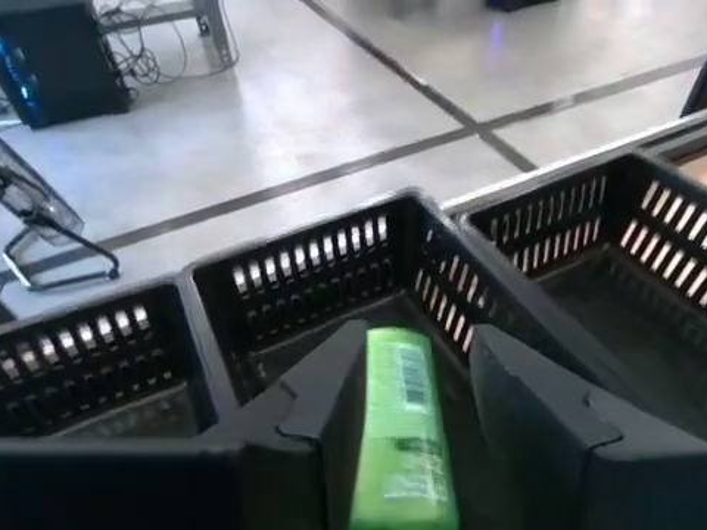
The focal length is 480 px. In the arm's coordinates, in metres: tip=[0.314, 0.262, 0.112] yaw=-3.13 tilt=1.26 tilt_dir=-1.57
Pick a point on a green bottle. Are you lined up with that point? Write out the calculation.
Green bottle: at (401, 427)
Spot straight below the gripper: (404, 502)
Offset right in the picture ≈ -0.001 m
Offset up in the picture ≈ 0.025 m
Picture right, in the arm's axes = (cos(yaw), sin(yaw)) = (cos(-3.13), sin(-3.13)) = (-1.000, -0.012)
Picture up, in the arm's axes = (-sin(yaw), cos(yaw)) = (0.012, -1.000)
Move = offset right × picture right + offset up × picture up = -0.001 × (-1.000, -0.012) + 0.025 × (0.012, -1.000) = (0.001, -0.025) m
New position = tip + move = (0.314, 0.262) + (0.001, -0.025) = (0.315, 0.237) m
Length of the move = √(0.001² + (-0.025)²) = 0.025 m
Lined up (within 0.02 m)? 0.025 ≥ 0.02, so no
